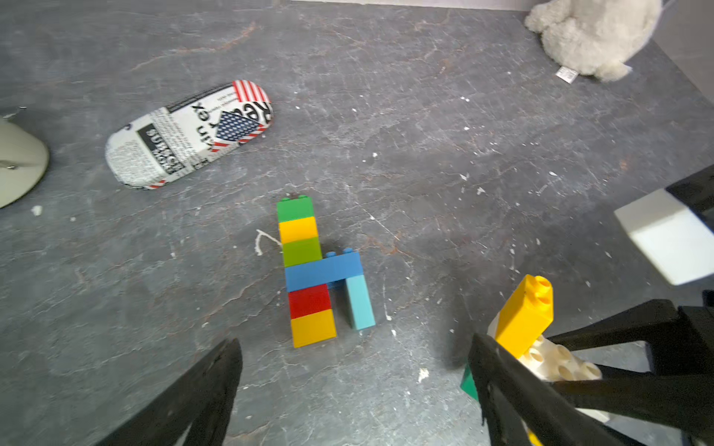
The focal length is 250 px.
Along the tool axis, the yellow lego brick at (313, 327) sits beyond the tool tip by 7.1cm.
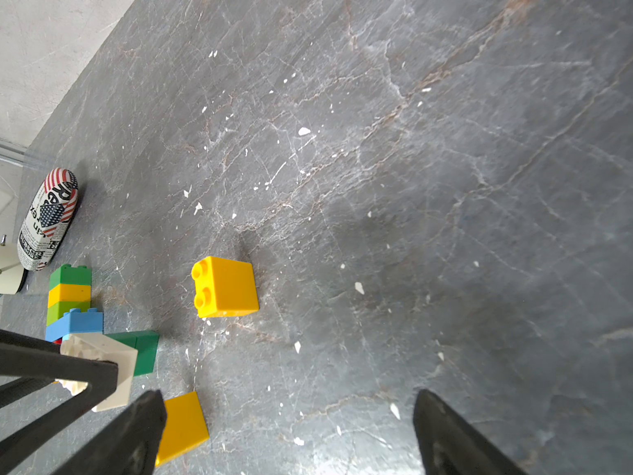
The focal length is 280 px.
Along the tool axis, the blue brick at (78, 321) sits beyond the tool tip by 15.6cm.
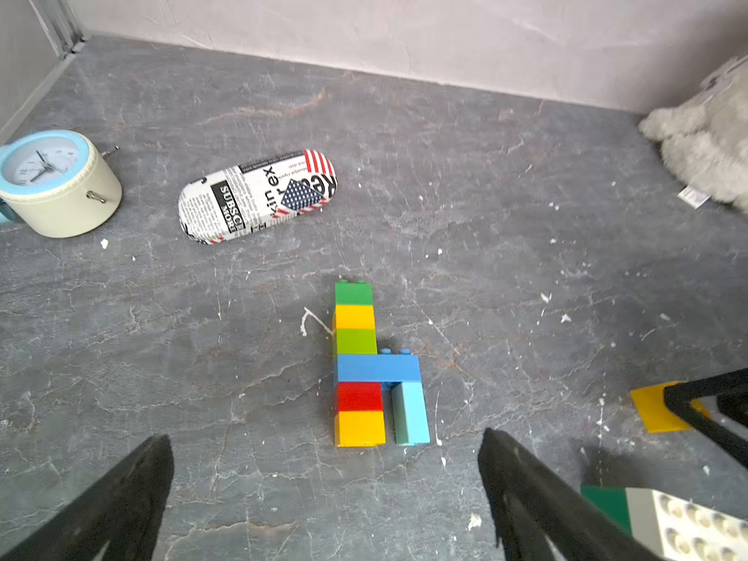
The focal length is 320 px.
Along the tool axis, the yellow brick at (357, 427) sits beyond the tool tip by 9.1cm.
